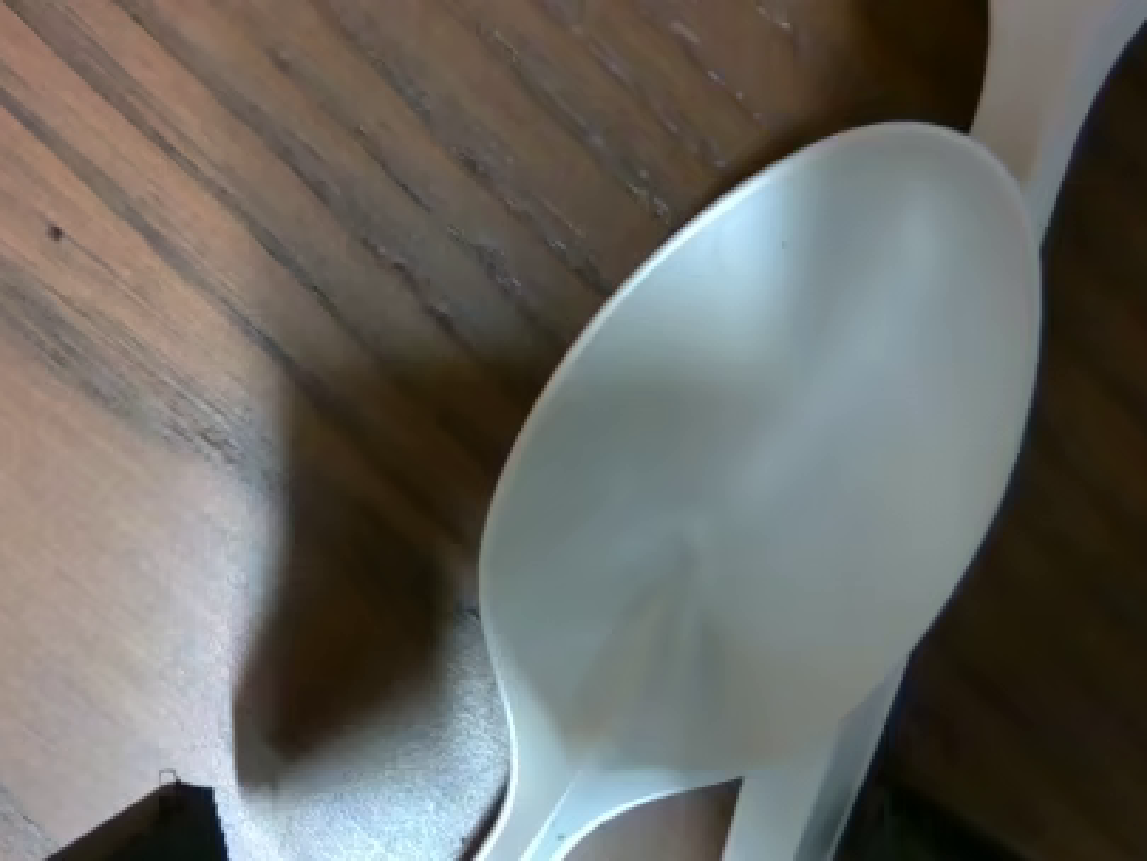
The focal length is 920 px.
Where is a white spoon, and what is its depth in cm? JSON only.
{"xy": [757, 471], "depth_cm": 7.9}
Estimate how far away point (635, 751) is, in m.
0.09
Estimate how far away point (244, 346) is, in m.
0.09
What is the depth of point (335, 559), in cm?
9.4
